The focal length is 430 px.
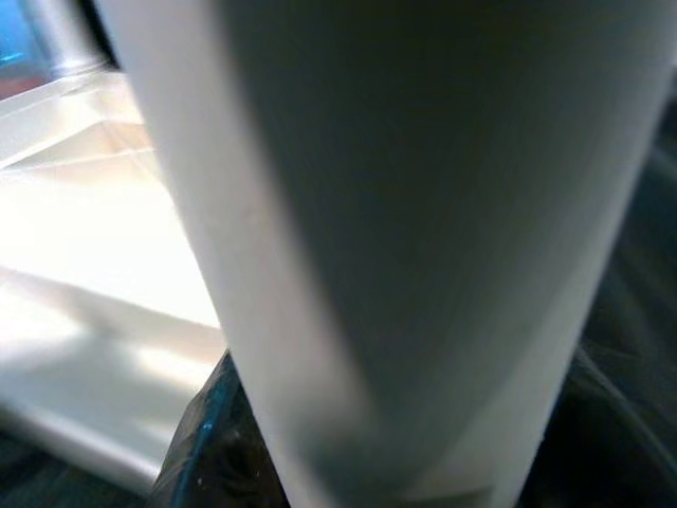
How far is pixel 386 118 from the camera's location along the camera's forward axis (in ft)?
0.131

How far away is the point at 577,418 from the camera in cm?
6.0

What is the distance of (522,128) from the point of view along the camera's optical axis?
0.043 meters

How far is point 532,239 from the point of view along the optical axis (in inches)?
1.95

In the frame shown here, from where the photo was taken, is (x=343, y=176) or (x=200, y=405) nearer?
(x=343, y=176)

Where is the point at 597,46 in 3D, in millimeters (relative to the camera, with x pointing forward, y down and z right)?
(44, -21, 27)

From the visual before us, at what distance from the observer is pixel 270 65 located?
40mm

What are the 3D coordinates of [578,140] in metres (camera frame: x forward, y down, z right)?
(0.048, -0.012, 0.027)

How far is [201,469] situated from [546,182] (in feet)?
0.182

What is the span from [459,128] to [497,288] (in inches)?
0.77

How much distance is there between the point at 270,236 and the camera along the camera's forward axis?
4.9cm

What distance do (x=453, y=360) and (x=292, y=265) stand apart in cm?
2.3

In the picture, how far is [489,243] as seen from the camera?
4.7 centimetres

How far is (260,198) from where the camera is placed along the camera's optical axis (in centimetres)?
4.7

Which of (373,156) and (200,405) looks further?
(200,405)

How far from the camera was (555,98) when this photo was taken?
44 mm

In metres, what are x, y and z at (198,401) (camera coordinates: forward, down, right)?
(0.065, 0.023, -0.021)
